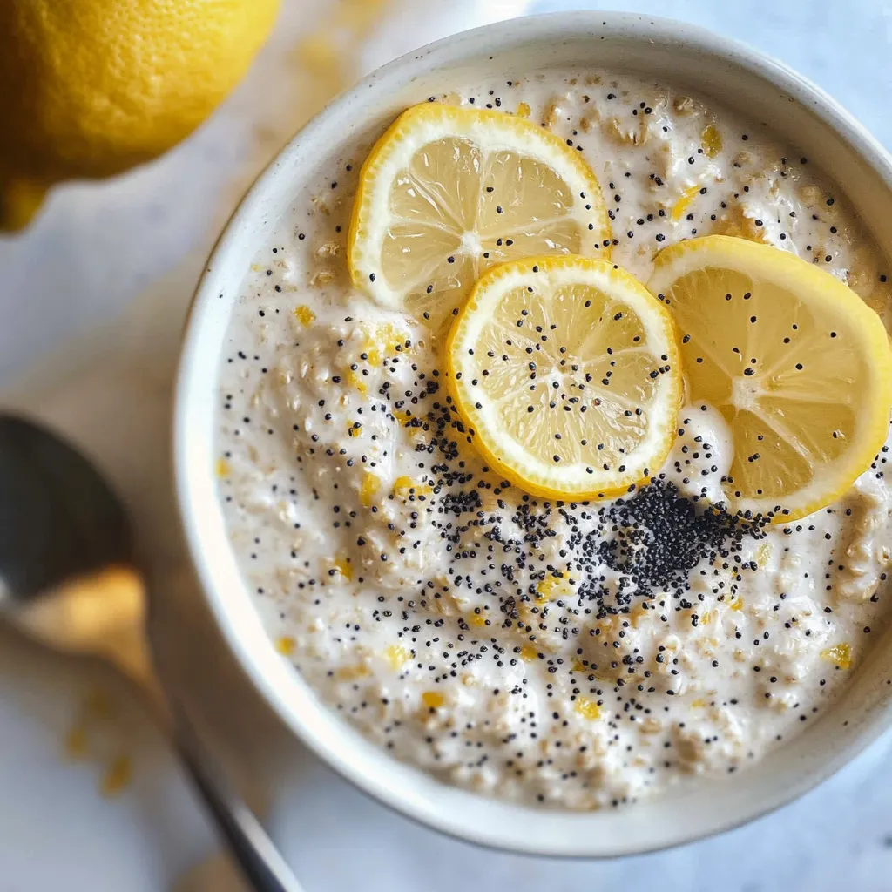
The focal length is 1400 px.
> How far apart, point to point, are the lemon slice at <466, 205> and the spot at pixel <476, 612>?
85 mm.
> How far apart, point to point, are the spot at pixel <733, 483> and the spot at pixel <679, 232>?
54 mm.
> Would you say the lemon slice at <466, 205> lies more than 670 mm from where the camera is?
No.
> Work out how far the spot at pixel <476, 612> is from the camera's viewpoint.
294 mm.
